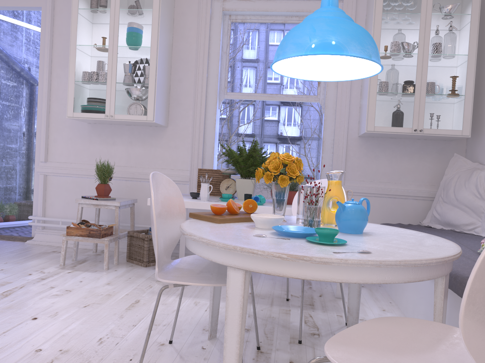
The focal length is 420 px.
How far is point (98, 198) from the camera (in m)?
3.687
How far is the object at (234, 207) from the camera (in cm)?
206.8
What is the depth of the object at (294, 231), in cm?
165.6
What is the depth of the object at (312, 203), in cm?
203.7
